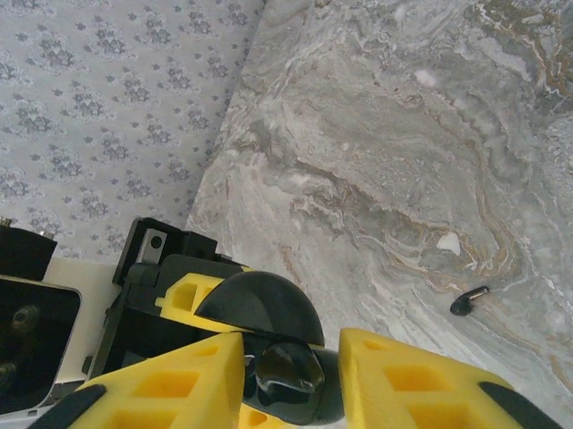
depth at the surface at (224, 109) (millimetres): 758
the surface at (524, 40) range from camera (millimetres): 297
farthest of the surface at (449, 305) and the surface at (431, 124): surface at (431, 124)
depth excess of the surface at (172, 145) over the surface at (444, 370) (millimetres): 648
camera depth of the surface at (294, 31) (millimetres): 587
